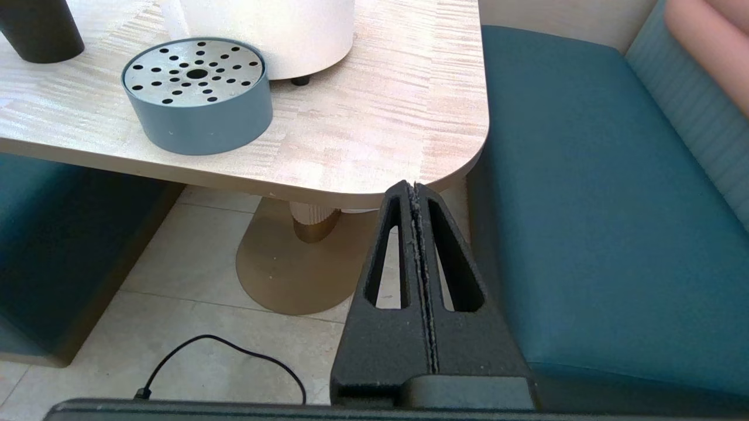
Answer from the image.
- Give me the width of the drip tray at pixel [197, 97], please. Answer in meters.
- approx. 0.112 metres
